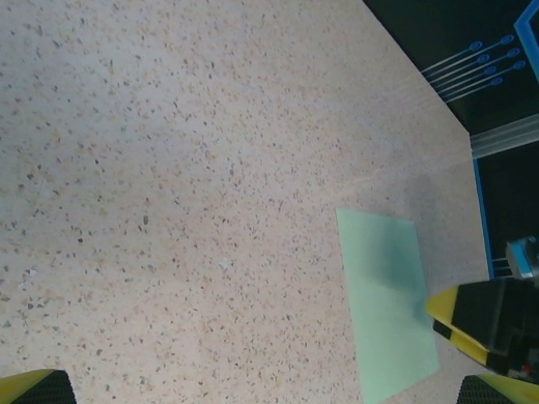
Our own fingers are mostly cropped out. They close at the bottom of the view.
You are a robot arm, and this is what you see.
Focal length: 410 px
(1) To center the gripper on the paper seen at (378, 295), go left or right?
Solution: right
(2) How far is it, along the gripper's heading, from the fingertips to the paper seen at (378, 295) (m)?
Solution: 0.289
